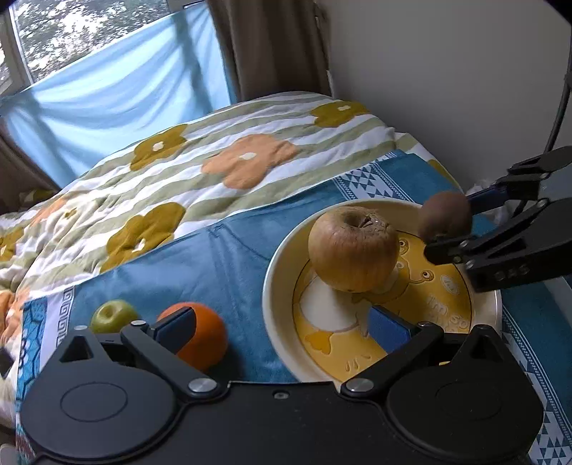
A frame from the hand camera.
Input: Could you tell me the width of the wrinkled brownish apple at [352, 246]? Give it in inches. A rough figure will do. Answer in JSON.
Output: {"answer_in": 3}
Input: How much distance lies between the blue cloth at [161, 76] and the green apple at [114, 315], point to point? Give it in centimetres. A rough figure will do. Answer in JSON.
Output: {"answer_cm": 139}
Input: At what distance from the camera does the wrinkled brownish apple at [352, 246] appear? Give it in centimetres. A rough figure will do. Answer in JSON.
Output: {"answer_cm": 18}
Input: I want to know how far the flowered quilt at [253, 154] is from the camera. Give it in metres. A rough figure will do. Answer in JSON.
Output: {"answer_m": 0.77}
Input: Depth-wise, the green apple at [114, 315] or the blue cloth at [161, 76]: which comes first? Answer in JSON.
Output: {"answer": "green apple"}
